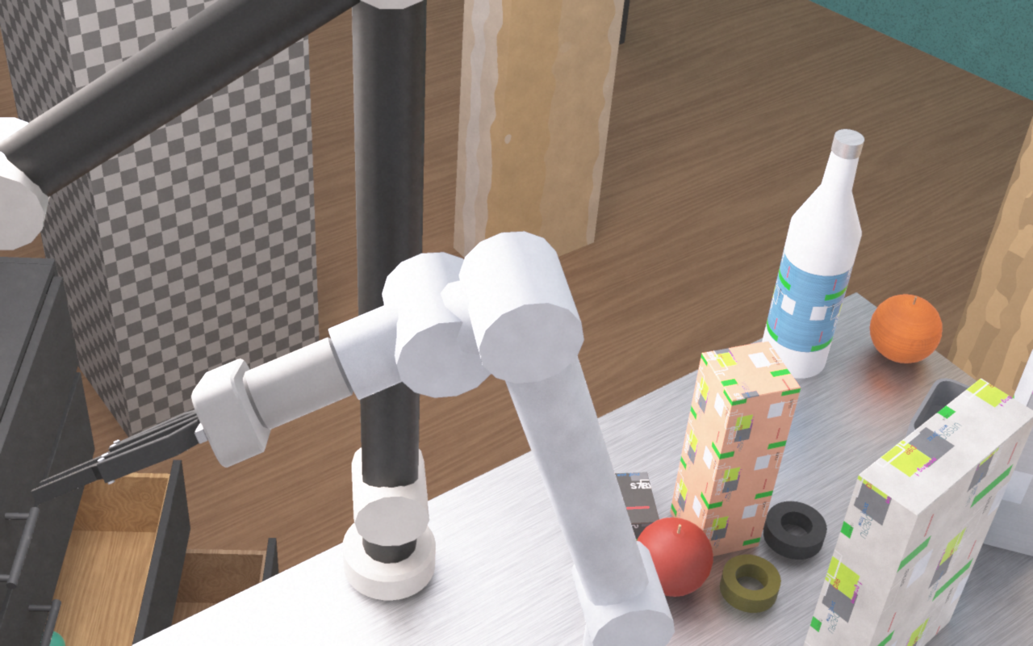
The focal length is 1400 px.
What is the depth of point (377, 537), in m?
1.269
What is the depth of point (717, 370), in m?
1.271
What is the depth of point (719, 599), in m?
1.349
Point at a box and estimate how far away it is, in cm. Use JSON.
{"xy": [734, 444], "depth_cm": 128.3}
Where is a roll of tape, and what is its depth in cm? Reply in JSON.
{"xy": [788, 540], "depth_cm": 138.6}
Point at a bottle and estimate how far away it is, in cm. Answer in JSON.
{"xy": [817, 265], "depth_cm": 149.4}
